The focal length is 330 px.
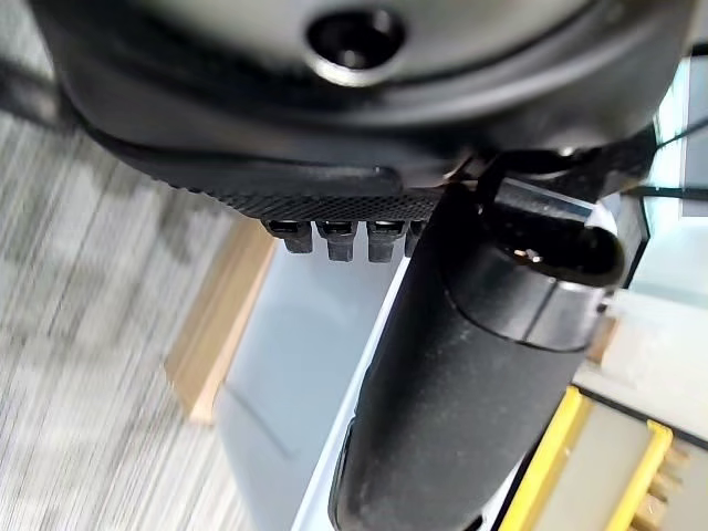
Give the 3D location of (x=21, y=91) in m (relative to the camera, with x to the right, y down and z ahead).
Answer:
(-0.432, -0.233, 0.405)

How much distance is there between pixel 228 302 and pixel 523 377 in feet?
1.745

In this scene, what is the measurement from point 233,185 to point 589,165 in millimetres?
70

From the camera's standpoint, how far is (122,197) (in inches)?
20.04

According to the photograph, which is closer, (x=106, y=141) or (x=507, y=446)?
(x=106, y=141)

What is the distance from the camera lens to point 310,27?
4.3 centimetres

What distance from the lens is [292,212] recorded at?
10.3cm

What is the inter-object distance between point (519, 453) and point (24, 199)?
2.088 ft

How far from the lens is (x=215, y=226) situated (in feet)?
1.969

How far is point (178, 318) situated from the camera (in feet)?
2.005

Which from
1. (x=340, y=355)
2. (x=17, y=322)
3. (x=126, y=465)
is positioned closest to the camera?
(x=340, y=355)

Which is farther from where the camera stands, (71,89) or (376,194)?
(376,194)

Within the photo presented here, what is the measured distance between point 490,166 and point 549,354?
0.040m

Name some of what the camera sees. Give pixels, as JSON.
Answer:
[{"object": "plastic box wall", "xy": [291, 364]}]

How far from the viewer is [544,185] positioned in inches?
2.64

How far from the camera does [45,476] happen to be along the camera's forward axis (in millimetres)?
558

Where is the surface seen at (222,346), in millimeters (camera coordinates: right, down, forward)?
(-221, 102, 505)

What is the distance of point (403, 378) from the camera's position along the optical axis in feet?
0.258
